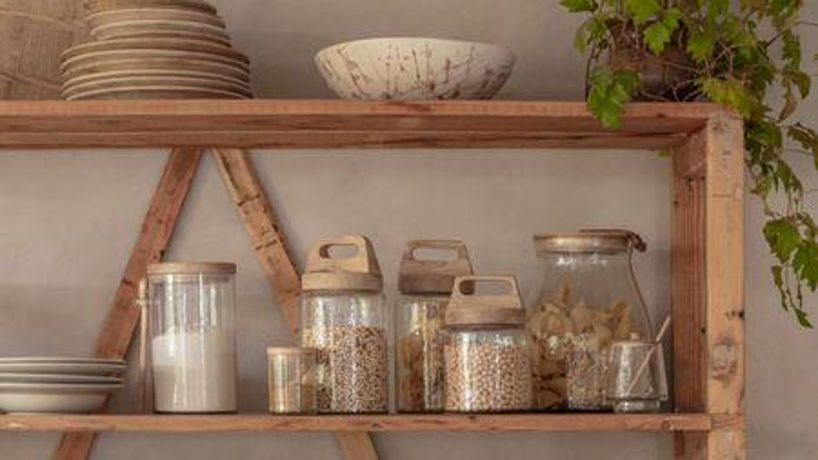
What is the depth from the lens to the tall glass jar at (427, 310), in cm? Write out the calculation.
Edge pixels: (438, 239), (423, 411)
Actual size parallel to the image plane ≈ 27.5 cm
Size in the image = √((438 − 423)² + (411 − 239)²) = 173 px
Focal length ≈ 1460 px
Distance from the camera = focal length × actual size / size in the image = 1460 × 27.5 / 173 = 232.1 cm
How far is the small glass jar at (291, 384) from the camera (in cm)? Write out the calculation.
Edge pixels: (290, 346), (290, 414)
Actual size parallel to the image plane ≈ 10.2 cm
Size in the image = 414 − 346 = 68 px
Distance from the camera = focal length × actual size / size in the image = 1460 × 10.2 / 68 = 219.0 cm
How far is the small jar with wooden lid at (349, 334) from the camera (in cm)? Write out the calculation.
Edge pixels: (339, 237), (348, 413)
Actual size parallel to the image plane ≈ 27.1 cm
Size in the image = √((348 − 339)² + (413 − 237)²) = 176 px
Distance from the camera = focal length × actual size / size in the image = 1460 × 27.1 / 176 = 224.8 cm
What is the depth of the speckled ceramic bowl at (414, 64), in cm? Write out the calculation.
Edge pixels: (316, 67), (514, 67)
Actual size parallel to the image plane ≈ 29.9 cm
Size in the image = 514 − 316 = 198 px
Distance from the camera = focal length × actual size / size in the image = 1460 × 29.9 / 198 = 220.5 cm
